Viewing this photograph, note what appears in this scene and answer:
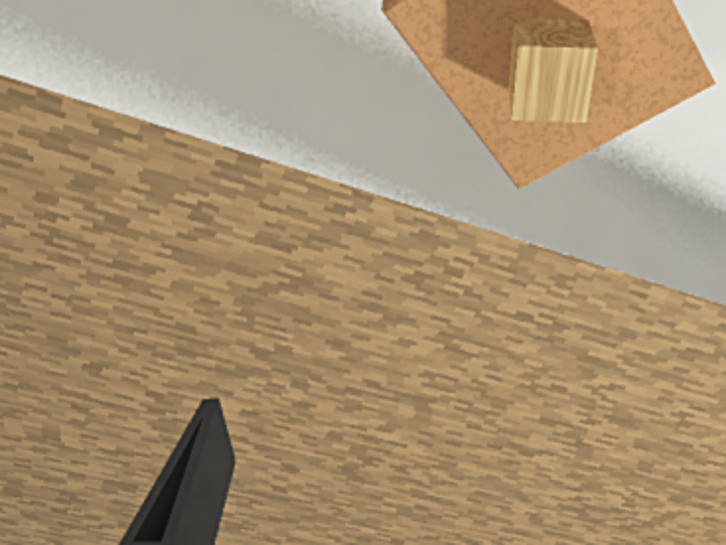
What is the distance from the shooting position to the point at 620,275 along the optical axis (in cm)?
141.4

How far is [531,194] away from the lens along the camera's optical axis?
1.084 feet

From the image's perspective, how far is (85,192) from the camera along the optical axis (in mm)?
1388

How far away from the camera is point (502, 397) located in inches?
65.27

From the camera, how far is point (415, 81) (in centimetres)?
30.1

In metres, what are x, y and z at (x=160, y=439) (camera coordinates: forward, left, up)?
(1.822, 0.429, -0.358)

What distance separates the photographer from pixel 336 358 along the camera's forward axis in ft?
5.292

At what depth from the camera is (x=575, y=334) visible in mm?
1521

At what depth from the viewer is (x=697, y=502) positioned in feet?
6.102
